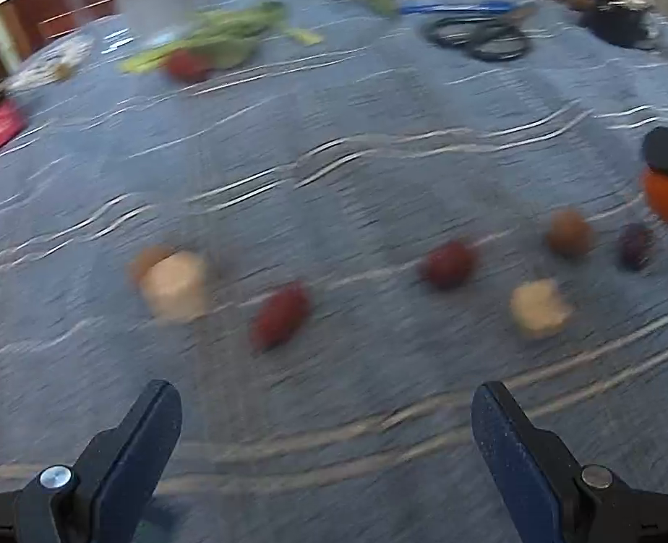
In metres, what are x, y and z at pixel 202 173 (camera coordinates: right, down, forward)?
(-0.080, -0.060, 0.262)

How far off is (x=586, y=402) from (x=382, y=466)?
0.085 metres

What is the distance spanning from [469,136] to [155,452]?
0.242 meters

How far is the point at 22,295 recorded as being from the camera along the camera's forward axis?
0.715ft

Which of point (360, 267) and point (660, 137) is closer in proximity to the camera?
point (660, 137)

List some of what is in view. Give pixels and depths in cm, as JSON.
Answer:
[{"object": "red date", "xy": [282, 322], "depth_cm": 18.1}, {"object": "pale cylinder", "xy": [174, 284], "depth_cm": 18.2}, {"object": "brown round fruit", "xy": [570, 233], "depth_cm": 18.5}]

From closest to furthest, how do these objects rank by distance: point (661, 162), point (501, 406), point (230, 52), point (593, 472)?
point (593, 472) < point (501, 406) < point (661, 162) < point (230, 52)

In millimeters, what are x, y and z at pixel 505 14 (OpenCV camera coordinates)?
(179, -265, 382)

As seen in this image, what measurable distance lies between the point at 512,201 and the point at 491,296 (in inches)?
2.51

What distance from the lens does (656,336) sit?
16.2 cm

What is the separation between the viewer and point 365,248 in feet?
0.696

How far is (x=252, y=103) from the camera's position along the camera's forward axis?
30.6 centimetres

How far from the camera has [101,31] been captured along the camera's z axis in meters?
0.490

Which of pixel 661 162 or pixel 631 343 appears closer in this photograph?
pixel 661 162

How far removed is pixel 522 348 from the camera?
0.561 feet

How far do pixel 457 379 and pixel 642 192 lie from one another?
164 mm

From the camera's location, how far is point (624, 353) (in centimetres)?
16.1

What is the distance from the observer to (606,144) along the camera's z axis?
238 mm
